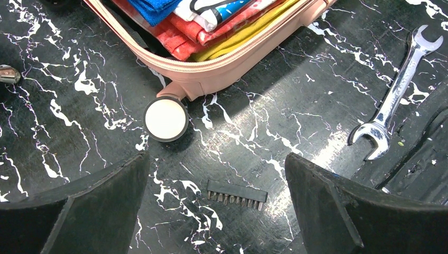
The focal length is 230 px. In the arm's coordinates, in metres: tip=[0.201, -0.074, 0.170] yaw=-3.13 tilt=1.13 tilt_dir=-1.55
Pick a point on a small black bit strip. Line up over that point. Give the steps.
Small black bit strip: pixel (226, 192)
Going straight down, the gripper lands at: (219, 172)
Gap right in the image ~ 0.010 m
Gap up in the image ~ -0.026 m
Image right, in the arm's axes = (cos(yaw), sin(yaw)) = (cos(-3.13), sin(-3.13)) = (-1.000, -0.012)
Image up, in the arm's axes = (-sin(yaw), cos(yaw)) = (0.012, -1.000)
Move = gap right * image right + gap up * image up = 0.010 * (-1.000, -0.012) + (-0.026) * (0.012, -1.000) = (-0.010, 0.026) m
Target = tip + move = (0.201, -0.074) + (-0.010, 0.026) = (0.191, -0.048) m
Distance to move = sqrt((-0.010)**2 + 0.026**2) = 0.028 m
Already lined up (within 0.02 m)? 0.028 >= 0.02, so no
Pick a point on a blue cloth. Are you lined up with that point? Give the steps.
Blue cloth: pixel (151, 12)
Going straight down, the gripper lands at: (219, 172)
Gap right in the image ~ -0.070 m
Gap up in the image ~ 0.157 m
Image right, in the arm's axes = (cos(yaw), sin(yaw)) = (cos(-3.13), sin(-3.13)) = (-1.000, -0.012)
Image up, in the arm's axes = (-sin(yaw), cos(yaw)) = (0.012, -1.000)
Move = gap right * image right + gap up * image up = -0.070 * (-1.000, -0.012) + 0.157 * (0.012, -1.000) = (0.072, -0.156) m
Target = tip + move = (0.201, -0.074) + (0.072, -0.156) = (0.273, -0.230) m
Distance to move = sqrt(0.072**2 + (-0.156)**2) = 0.172 m
Lined up (within 0.02 m)? 0.172 >= 0.02, so no
